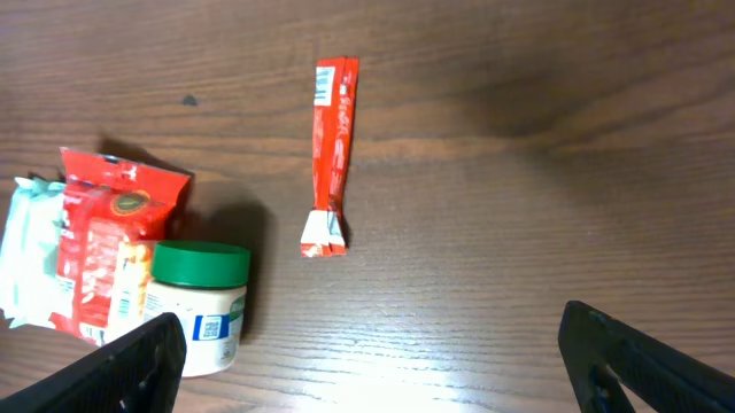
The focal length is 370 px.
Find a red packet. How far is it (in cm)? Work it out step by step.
Position in the image: (323, 239)
Edge pixels: (322, 256), (336, 58)
Size in pixels = sqrt((336 - 322)^2 + (256 - 58)^2) = 198 px
Real size: about 15.5 cm
Depth = focal length * real size / size in pixels = 370 * 15.5 / 198 = 29.0 cm
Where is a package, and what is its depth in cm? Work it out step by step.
Position in the image: (121, 193)
Edge pixels: (81, 336), (126, 161)
Size in pixels = sqrt((126 - 81)^2 + (336 - 161)^2) = 181 px
Real size: about 14.8 cm
Depth = focal length * real size / size in pixels = 370 * 14.8 / 181 = 30.3 cm
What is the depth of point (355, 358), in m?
0.273
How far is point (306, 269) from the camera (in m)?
0.287
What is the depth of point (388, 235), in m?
0.273
